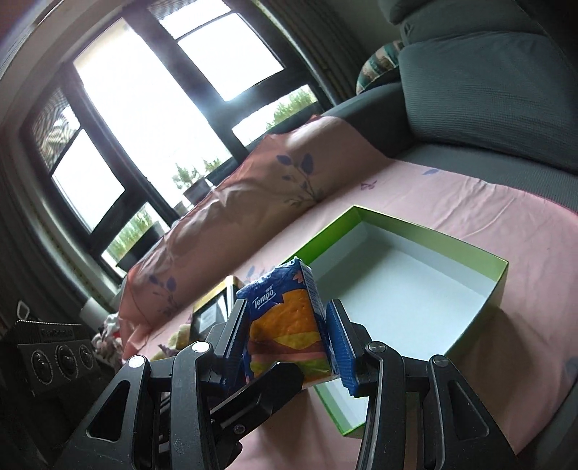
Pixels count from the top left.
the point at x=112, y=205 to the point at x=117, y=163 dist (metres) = 0.273
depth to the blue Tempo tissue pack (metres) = 0.110
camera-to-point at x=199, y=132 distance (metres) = 1.150
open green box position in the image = x=426, y=253
